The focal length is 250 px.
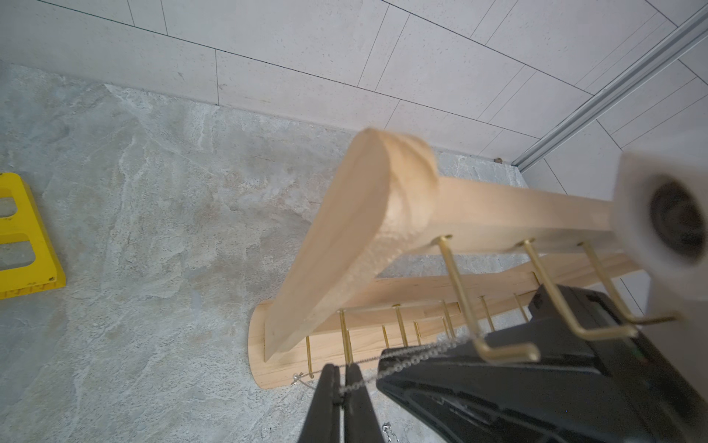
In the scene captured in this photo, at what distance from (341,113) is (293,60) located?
12.4cm

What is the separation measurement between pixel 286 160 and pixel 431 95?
0.312 meters

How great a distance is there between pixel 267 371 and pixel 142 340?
0.406 ft

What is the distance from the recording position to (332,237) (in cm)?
7.7

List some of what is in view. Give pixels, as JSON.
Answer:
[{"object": "necklace", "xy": [406, 356]}, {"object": "brass hook", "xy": [501, 351]}]

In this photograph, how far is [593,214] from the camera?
96 millimetres

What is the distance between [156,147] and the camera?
33.1 cm

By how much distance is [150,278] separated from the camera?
0.266 metres

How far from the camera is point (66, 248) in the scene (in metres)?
0.251

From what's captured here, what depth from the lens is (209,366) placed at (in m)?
0.251

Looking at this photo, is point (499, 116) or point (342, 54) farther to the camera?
point (499, 116)

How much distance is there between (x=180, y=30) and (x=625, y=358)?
1.645ft

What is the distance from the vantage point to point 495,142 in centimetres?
62.7

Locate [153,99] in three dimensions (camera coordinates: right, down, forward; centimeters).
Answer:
(-27.7, -18.1, 36.1)

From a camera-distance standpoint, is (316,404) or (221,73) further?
(221,73)

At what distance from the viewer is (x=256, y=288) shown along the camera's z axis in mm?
299

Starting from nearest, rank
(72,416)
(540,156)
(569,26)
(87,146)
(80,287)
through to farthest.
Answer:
(72,416) → (80,287) → (87,146) → (569,26) → (540,156)

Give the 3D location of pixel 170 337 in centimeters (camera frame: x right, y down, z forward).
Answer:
(-17.5, 10.0, 25.0)
